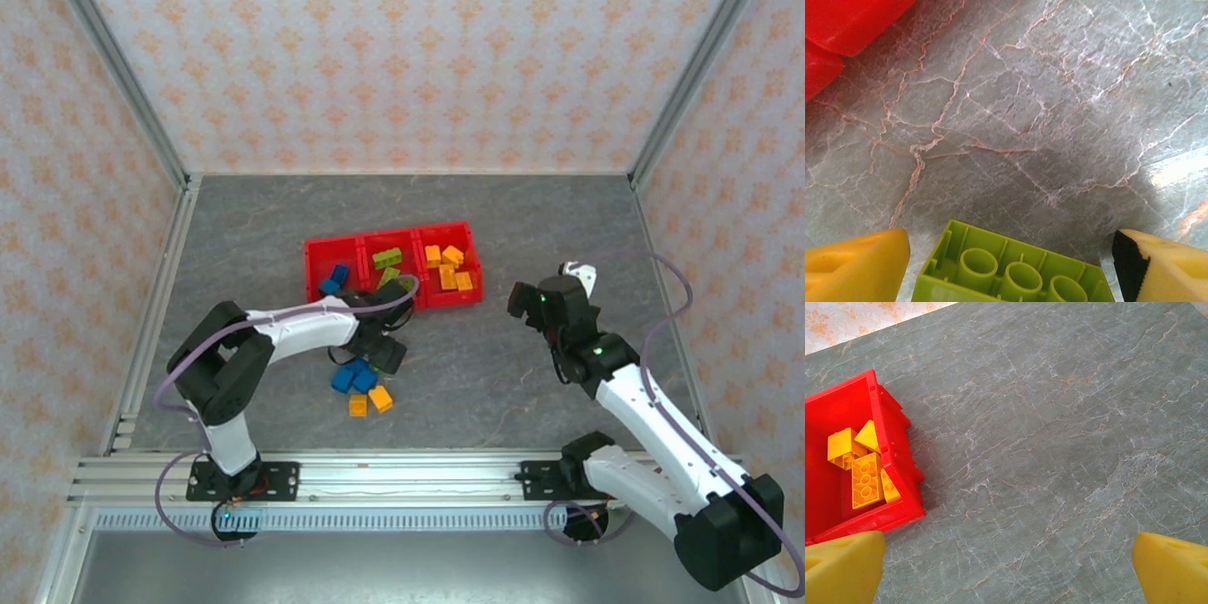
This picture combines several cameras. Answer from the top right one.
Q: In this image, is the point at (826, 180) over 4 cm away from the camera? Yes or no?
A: yes
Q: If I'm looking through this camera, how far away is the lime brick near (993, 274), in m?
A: I'd estimate 0.075 m.
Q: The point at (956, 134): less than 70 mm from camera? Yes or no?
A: no
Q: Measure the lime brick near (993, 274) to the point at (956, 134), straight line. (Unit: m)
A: Just about 0.048 m.
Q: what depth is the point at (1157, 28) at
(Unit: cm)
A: Roughly 7.6 cm.
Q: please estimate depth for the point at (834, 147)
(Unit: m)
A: It's about 0.096 m away.
